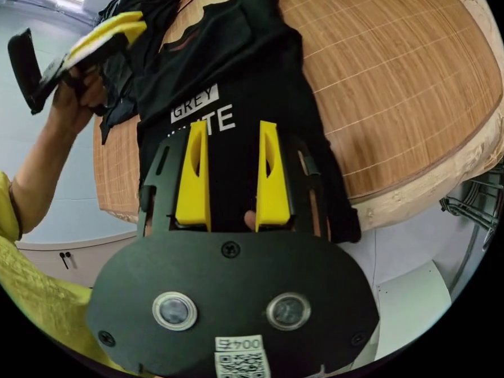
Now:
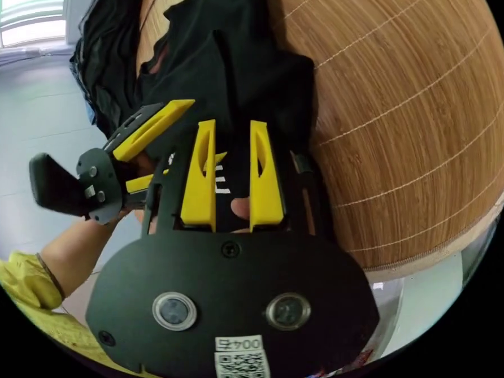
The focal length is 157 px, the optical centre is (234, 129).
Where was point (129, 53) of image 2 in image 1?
[162, 27]
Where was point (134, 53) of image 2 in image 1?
[165, 29]
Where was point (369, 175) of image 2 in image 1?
[361, 104]
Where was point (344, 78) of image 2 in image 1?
[343, 53]
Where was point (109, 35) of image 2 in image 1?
[149, 5]
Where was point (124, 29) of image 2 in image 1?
[164, 5]
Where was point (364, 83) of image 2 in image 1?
[354, 56]
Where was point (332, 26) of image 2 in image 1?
[338, 29]
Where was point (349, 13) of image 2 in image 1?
[348, 25]
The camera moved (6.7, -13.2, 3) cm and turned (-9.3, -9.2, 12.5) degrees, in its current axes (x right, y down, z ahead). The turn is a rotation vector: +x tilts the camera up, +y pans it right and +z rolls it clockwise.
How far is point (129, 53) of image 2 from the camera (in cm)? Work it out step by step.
Same point in image 1: (162, 27)
Lens distortion: too large to triangulate
Estimated depth ≈ 38.7 cm
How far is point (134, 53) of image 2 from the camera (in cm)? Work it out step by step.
Same point in image 1: (165, 29)
Lens distortion: too large to triangulate
Estimated depth ≈ 39.9 cm
